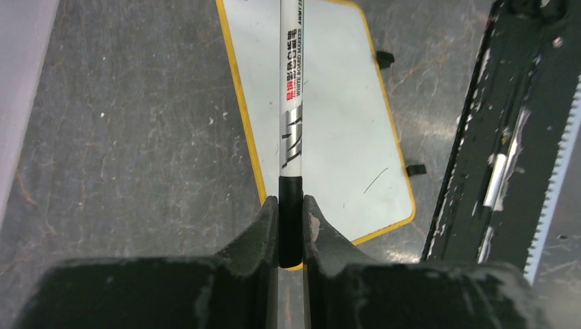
### The spot at pixel column 362, row 81 — depth? Report lengths in inches.
14.7

### Tell me the distance from the camera to the spot at pixel column 162, row 254. Report lengths in inches.
18.6

### How far back from the lens is the spot at pixel column 17, row 131? Report lengths in inches.
21.1

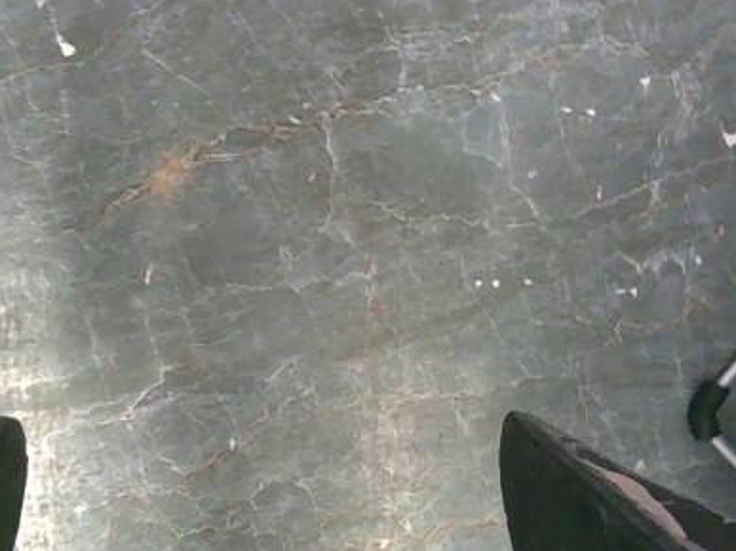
### The spot at pixel column 632, row 14 — depth? Report lengths in inches.
13.6

### Tell me the distance from the camera to the spot at pixel column 307, row 99. Report lengths in inches.
12.2

### How far back from the lens is the spot at pixel column 305, row 481? Report lengths in inches.
12.6

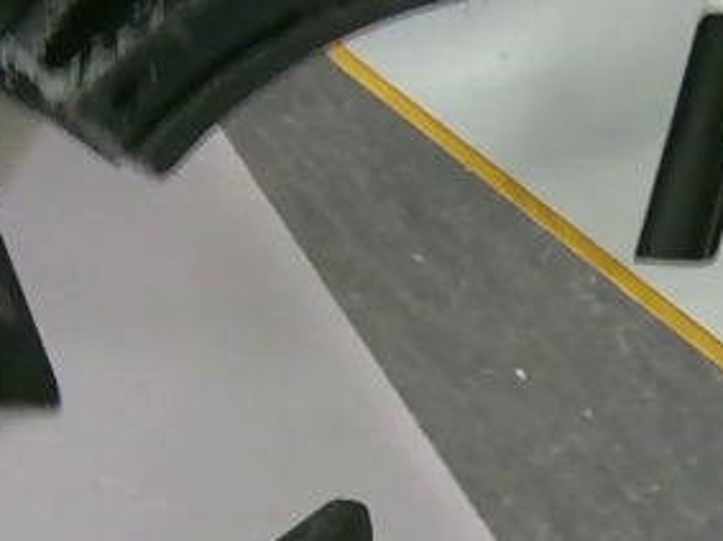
### The spot at pixel column 540, row 266 — depth? Report lengths in inches.
24.5

### Tell me the distance from the camera to the spot at pixel column 77, row 414. Report lengths in inches.
30.1

### How far back from the lens is the spot at pixel column 320, row 246? Report lengths in inches.
31.7

